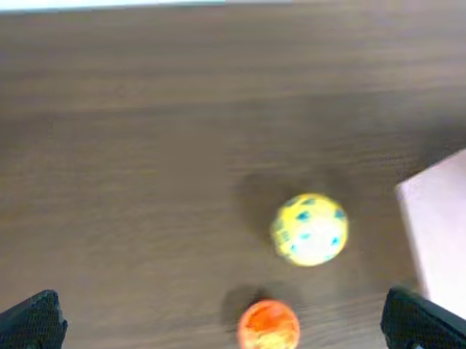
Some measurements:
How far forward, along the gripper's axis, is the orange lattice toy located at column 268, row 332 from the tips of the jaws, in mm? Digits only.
142
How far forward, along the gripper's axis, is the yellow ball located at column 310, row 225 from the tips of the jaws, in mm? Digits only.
181
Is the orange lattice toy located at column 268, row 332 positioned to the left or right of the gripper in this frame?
right
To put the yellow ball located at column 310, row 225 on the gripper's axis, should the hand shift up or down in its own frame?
down
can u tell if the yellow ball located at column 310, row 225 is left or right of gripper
right
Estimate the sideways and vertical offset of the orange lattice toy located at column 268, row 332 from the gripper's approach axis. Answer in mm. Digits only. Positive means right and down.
(36, 175)
